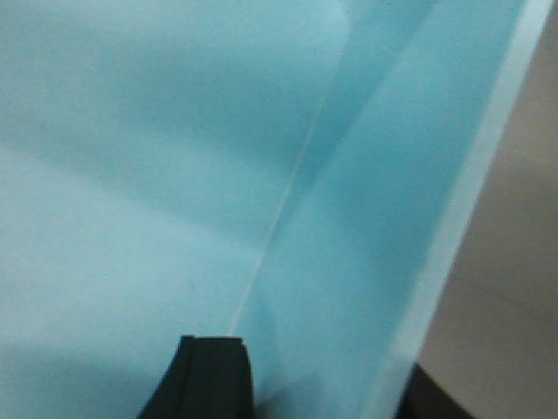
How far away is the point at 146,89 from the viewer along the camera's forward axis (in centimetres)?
17.5

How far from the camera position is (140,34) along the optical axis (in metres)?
0.173

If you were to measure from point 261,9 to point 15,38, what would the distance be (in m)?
0.072

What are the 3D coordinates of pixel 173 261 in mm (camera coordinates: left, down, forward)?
(32, 16, 174)

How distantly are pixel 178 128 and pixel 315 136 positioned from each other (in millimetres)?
42

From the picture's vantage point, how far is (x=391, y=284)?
86mm

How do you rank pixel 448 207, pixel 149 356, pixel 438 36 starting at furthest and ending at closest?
1. pixel 149 356
2. pixel 438 36
3. pixel 448 207

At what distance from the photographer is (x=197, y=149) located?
17.8 centimetres

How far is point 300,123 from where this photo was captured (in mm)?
181

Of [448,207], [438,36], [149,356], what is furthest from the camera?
[149,356]

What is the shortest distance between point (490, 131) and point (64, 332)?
13.3 centimetres

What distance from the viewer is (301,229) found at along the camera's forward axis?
0.498ft

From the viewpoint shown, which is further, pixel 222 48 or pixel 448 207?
pixel 222 48

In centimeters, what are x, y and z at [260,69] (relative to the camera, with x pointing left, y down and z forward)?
(0.6, -4.4, 18.1)

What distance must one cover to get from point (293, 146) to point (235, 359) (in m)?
0.095

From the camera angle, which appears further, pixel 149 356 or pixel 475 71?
pixel 149 356

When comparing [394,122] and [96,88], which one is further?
[96,88]

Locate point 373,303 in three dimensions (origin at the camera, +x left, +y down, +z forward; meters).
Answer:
(-0.015, 0.014, 0.088)

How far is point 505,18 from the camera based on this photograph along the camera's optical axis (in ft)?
0.291

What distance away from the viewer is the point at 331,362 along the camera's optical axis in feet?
0.299

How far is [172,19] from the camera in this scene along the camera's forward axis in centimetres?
17.4

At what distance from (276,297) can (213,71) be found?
0.075 metres
